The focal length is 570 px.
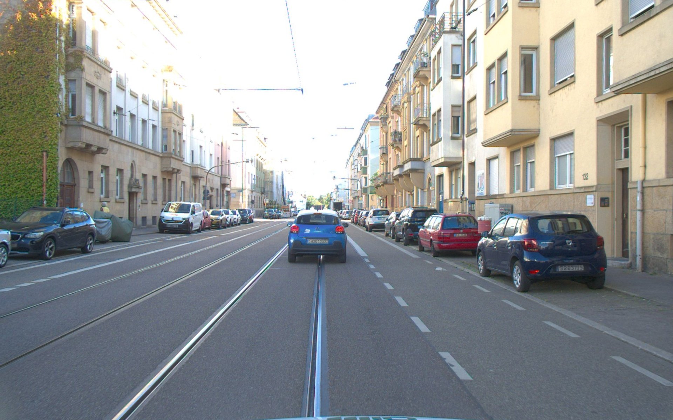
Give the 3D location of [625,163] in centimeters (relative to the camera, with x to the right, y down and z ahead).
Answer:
(758, -111, 1513)

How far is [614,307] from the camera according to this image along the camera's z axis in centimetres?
908

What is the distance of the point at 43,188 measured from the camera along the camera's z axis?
25.8 meters

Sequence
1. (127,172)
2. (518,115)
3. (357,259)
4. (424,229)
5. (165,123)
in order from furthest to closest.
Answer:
(165,123) → (127,172) → (424,229) → (518,115) → (357,259)

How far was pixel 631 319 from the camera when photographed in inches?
325

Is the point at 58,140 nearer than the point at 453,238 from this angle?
No

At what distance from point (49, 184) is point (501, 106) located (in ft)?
65.9

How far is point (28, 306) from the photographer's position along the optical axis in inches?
355

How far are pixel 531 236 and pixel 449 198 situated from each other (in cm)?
2349

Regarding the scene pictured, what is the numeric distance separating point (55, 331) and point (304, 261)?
9818 millimetres

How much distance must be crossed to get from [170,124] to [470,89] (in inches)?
948

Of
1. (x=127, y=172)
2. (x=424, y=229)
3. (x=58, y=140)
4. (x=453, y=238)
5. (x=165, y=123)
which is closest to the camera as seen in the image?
(x=453, y=238)

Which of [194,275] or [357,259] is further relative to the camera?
[357,259]

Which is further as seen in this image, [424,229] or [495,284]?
[424,229]

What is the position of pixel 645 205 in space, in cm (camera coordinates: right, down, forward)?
(720, -3, 1344)

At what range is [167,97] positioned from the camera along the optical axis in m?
46.5

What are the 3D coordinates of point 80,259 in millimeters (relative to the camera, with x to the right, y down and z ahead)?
(-8296, 1607, 17919)

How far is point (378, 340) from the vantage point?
6.67 meters

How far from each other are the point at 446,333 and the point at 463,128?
2482 centimetres

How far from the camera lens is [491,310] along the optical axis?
9053 mm

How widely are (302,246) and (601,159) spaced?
8600 millimetres

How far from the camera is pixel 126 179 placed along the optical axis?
117 ft

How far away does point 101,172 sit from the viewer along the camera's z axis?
31.4m
